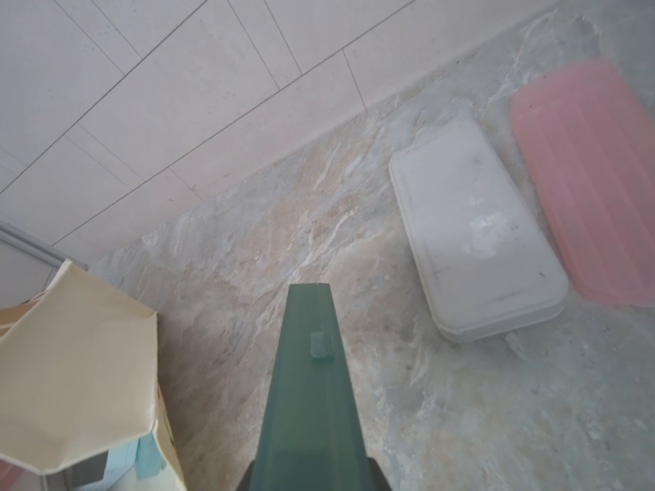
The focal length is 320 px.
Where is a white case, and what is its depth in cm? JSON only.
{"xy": [474, 229], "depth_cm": 26.2}
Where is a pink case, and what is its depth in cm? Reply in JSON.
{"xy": [619, 189], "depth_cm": 24.0}
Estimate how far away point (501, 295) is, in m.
0.230
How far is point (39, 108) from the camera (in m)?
0.462
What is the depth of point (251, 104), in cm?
44.4
